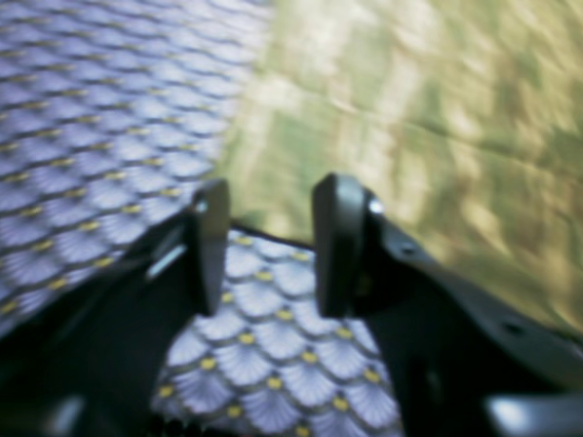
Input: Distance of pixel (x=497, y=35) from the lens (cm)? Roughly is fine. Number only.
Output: 35
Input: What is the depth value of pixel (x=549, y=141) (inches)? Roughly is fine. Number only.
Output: 12
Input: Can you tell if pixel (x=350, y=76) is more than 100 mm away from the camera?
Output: Yes
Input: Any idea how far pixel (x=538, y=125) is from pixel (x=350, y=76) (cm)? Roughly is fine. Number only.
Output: 17
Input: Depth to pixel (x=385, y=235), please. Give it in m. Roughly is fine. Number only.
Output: 0.09
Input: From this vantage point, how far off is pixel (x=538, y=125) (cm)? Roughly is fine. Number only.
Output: 30
